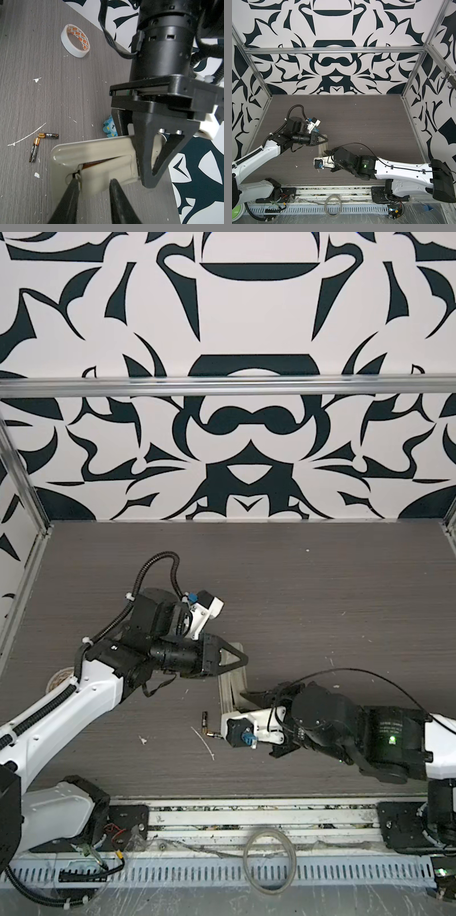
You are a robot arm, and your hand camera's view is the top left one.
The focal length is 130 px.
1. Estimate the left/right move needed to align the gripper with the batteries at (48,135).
3.8 inches left.
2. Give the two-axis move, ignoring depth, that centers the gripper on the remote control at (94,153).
0.0 inches right, 0.2 inches up.
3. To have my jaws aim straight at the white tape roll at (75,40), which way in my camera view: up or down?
Up.
